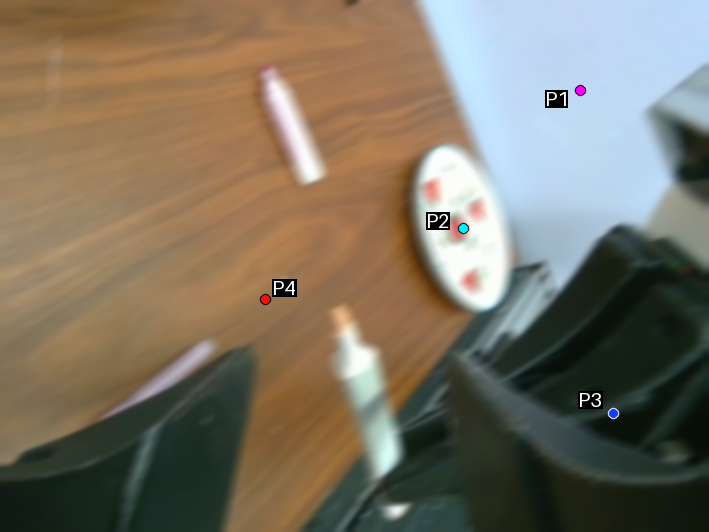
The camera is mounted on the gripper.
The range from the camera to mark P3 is 14 centimetres.
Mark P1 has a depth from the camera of 65 centimetres.
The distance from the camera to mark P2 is 60 centimetres.
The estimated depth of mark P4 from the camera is 36 centimetres.
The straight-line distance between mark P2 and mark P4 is 32 centimetres.
